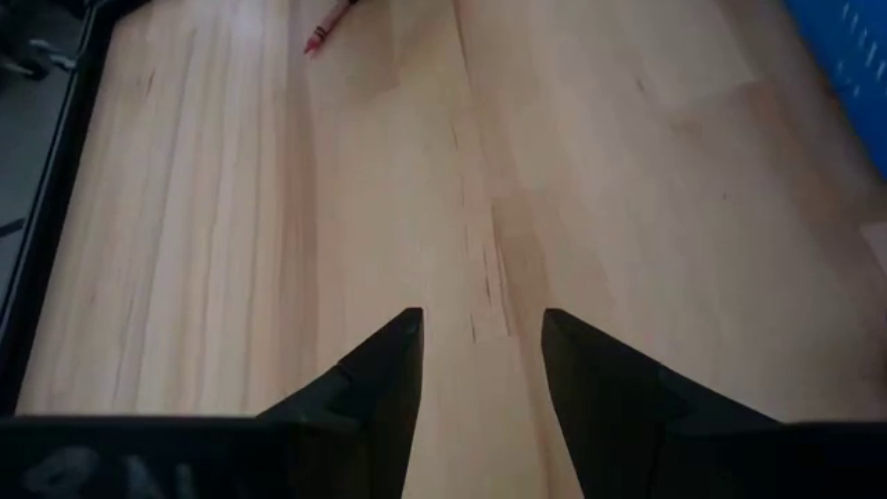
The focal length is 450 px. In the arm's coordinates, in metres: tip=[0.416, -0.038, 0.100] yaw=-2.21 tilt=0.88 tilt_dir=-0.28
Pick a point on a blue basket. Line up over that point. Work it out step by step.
Blue basket: pixel (841, 25)
Spot straight below the gripper: (561, 392)
Offset right in the picture: about 0.122 m
Offset up in the picture: about 0.114 m
Picture right, in the arm's axes = (cos(yaw), sin(yaw)) = (cos(-2.21), sin(-2.21)) = (-0.597, -0.803)
Picture up, in the arm's axes = (-sin(yaw), cos(yaw)) = (0.803, -0.597)
Move = offset right * picture right + offset up * picture up = 0.122 * (-0.597, -0.803) + 0.114 * (0.803, -0.597) = (0.019, -0.166) m
Goal = tip + move = (0.416, -0.038) + (0.019, -0.166) = (0.435, -0.204) m
Length of the move = sqrt(0.019^2 + (-0.166)^2) = 0.167 m
Already lined up (within 0.02 m)? 0.167 >= 0.02, so no
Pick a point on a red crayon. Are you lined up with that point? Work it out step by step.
Red crayon: pixel (325, 28)
Spot straight below the gripper: (561, 392)
Offset right in the picture: about -0.144 m
Offset up in the picture: about 0.276 m
Picture right, in the arm's axes = (cos(yaw), sin(yaw)) = (cos(-2.21), sin(-2.21)) = (-0.597, -0.803)
Picture up, in the arm's axes = (-sin(yaw), cos(yaw)) = (0.803, -0.597)
Move = offset right * picture right + offset up * picture up = -0.144 * (-0.597, -0.803) + 0.276 * (0.803, -0.597) = (0.308, -0.049) m
Goal = tip + move = (0.416, -0.038) + (0.308, -0.049) = (0.724, -0.087) m
Length of the move = sqrt(0.308^2 + (-0.049)^2) = 0.312 m
Lined up (within 0.02 m)? 0.312 >= 0.02, so no
